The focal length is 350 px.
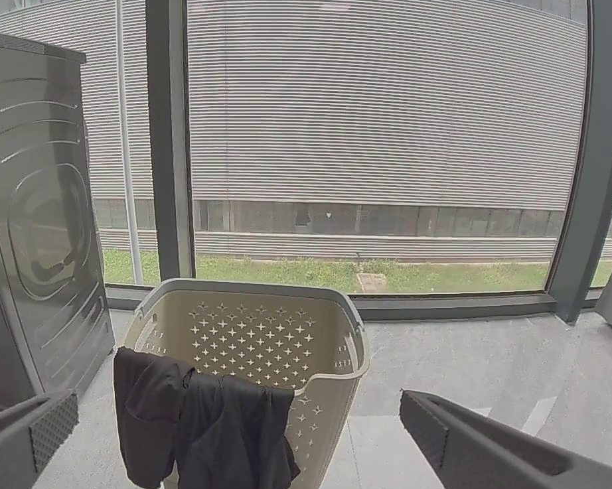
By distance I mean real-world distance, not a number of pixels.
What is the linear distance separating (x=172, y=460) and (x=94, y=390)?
1.591 feet

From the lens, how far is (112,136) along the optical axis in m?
0.926

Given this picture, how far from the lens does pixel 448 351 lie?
108.8 centimetres

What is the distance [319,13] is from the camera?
0.880 metres

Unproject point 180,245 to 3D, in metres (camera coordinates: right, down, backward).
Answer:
(-0.369, 0.004, -0.972)

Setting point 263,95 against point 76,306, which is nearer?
point 76,306

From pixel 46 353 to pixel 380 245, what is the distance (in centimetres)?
101.8

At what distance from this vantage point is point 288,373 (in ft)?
2.474

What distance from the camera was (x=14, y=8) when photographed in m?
0.717

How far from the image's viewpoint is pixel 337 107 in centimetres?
99.2

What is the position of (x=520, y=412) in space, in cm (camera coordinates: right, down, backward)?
(59.6, 45.2, -84.6)

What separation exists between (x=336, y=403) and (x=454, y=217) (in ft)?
2.931

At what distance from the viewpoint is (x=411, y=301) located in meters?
1.259

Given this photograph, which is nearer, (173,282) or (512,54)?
(173,282)

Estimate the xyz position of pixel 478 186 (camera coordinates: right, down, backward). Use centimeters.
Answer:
(59.6, -18.8, -114.9)

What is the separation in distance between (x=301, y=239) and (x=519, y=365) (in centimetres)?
82.2

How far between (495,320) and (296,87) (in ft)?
3.620

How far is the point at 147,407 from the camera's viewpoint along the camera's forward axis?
411 mm

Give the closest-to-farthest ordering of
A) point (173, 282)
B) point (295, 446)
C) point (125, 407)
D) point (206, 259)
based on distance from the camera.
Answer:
point (125, 407) → point (295, 446) → point (173, 282) → point (206, 259)

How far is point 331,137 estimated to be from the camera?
102.6cm

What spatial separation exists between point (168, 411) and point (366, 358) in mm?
289

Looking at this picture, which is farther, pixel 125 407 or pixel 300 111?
pixel 300 111

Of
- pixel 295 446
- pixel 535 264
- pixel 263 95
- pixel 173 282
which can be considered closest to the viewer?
pixel 295 446
